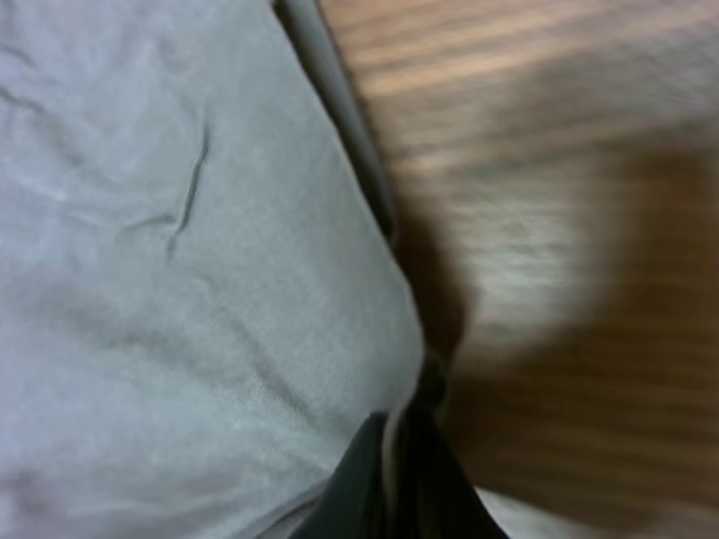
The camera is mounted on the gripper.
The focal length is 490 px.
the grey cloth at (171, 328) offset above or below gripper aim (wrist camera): Up: 0.006 m
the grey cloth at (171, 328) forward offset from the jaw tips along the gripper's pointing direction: 0.034 m
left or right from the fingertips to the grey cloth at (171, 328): Left
